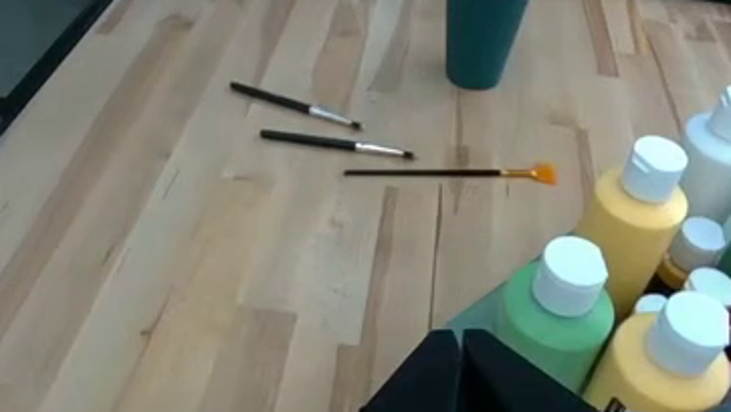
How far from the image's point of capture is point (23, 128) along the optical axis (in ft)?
1.852

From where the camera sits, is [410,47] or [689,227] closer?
[689,227]

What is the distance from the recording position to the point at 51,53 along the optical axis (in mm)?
643

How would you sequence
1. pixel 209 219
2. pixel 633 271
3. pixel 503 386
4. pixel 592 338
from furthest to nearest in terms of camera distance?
pixel 209 219
pixel 633 271
pixel 592 338
pixel 503 386

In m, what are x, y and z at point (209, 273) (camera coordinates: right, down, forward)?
(-0.107, 0.047, 0.461)

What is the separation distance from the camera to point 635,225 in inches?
12.59

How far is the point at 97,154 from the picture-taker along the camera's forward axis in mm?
546

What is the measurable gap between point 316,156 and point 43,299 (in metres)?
0.229

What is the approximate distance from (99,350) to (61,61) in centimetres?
33.7

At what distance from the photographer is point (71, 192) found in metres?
0.512

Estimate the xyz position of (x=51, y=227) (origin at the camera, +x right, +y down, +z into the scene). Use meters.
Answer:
(-0.225, 0.016, 0.486)

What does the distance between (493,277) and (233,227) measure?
19.5cm

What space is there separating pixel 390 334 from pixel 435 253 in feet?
0.262

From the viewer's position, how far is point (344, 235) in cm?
49.2

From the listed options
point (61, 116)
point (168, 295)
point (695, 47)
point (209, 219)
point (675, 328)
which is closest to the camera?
point (675, 328)

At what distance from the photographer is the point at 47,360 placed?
0.407 metres

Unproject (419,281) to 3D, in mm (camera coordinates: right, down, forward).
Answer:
(38, 54, 462)

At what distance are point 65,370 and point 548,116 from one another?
450 mm

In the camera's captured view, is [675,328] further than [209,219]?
No

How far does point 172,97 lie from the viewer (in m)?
0.605

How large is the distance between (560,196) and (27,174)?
42.0cm

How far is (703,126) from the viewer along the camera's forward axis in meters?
0.371

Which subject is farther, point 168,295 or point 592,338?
point 168,295
